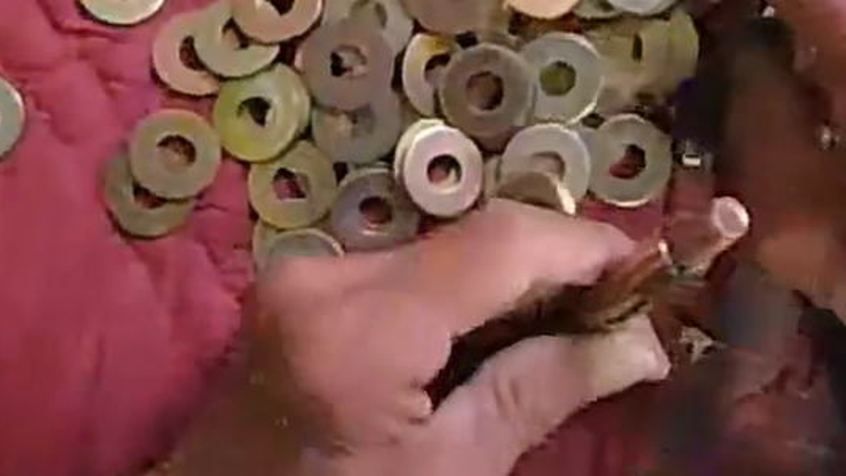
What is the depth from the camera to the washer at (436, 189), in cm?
30.3
